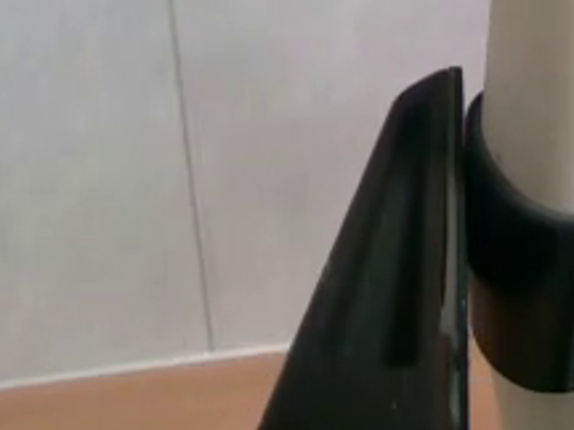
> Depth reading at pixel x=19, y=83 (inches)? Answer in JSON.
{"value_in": 25.2}
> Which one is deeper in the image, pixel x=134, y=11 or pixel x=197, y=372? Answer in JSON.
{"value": "pixel x=197, y=372"}
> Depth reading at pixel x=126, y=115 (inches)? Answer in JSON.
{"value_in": 25.9}
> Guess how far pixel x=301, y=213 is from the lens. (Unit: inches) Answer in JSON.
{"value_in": 28.1}
